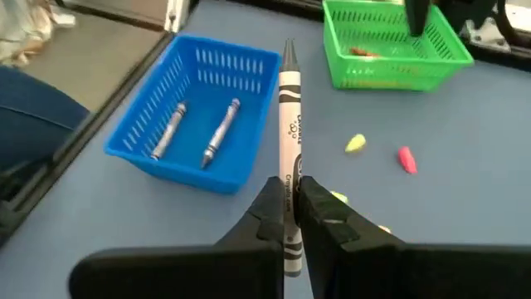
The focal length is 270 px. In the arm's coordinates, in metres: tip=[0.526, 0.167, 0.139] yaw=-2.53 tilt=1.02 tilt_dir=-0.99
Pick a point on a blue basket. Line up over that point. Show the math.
Blue basket: pixel (191, 112)
Where the gripper would land: (271, 274)
Error right in the picture ≈ -0.086 m
Error up in the picture ≈ 0.159 m
Picture right, in the arm's axes = (cos(yaw), sin(yaw)) = (cos(-2.53), sin(-2.53)) = (-0.819, -0.574)
Picture up, in the arm's axes = (-sin(yaw), cos(yaw)) = (0.574, -0.819)
Move = error right × picture right + error up × picture up = -0.086 × (-0.819, -0.574) + 0.159 × (0.574, -0.819) = (0.162, -0.081) m
New position = tip + move = (0.526, 0.167) + (0.162, -0.081) = (0.688, 0.086) m
Distance to move = √(0.162² + (-0.081)²) = 0.181 m
Already lined up (within 0.02 m)? 0.181 ≥ 0.02, so no
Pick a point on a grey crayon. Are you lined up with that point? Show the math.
Grey crayon: pixel (289, 137)
Where the gripper would land: (271, 274)
Error right in the picture ≈ -0.003 m
Error up in the picture ≈ 0.013 m
Picture right, in the arm's axes = (cos(yaw), sin(yaw)) = (cos(-2.53), sin(-2.53)) = (-0.819, -0.574)
Picture up, in the arm's axes = (-sin(yaw), cos(yaw)) = (0.574, -0.819)
Move = error right × picture right + error up × picture up = -0.003 × (-0.819, -0.574) + 0.013 × (0.574, -0.819) = (0.010, -0.009) m
New position = tip + move = (0.526, 0.167) + (0.010, -0.009) = (0.536, 0.158) m
Distance to move = √(0.010² + (-0.009)²) = 0.013 m
Lined up (within 0.02 m)? 0.013 < 0.02, so yes
